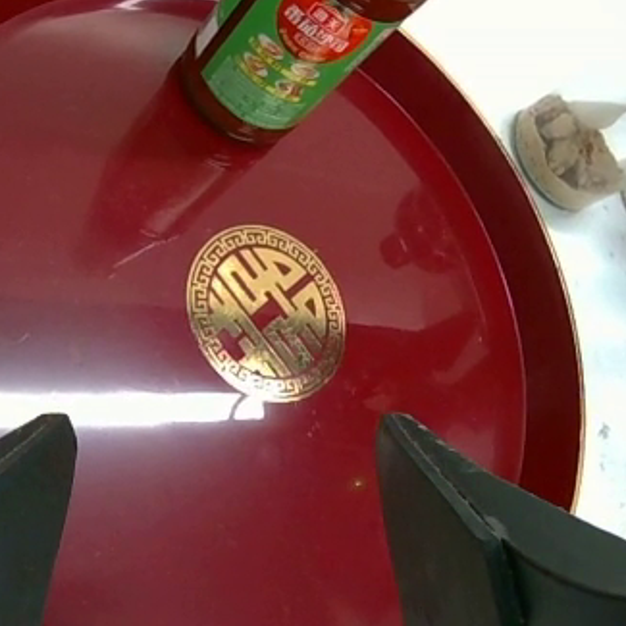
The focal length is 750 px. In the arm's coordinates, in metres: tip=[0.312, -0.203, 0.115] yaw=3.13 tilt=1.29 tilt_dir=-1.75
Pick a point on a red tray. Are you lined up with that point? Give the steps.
Red tray: at (49, 241)
Spot straight below the gripper: (64, 501)
Error right in the picture ≈ -0.014 m
Error up in the picture ≈ 0.084 m
Picture right, in the arm's axes = (cos(yaw), sin(yaw)) = (cos(3.13), sin(3.13)) = (-1.000, 0.012)
Picture up, in the arm's axes = (-sin(yaw), cos(yaw)) = (-0.012, -1.000)
Move = error right × picture right + error up × picture up = -0.014 × (-1.000, 0.012) + 0.084 × (-0.012, -1.000) = (0.013, -0.084) m
Target = tip + move = (0.312, -0.203) + (0.013, -0.084) = (0.325, -0.287) m
Distance to move = √(0.013² + (-0.084)²) = 0.085 m
Lined up (within 0.02 m)? 0.085 ≥ 0.02, so no
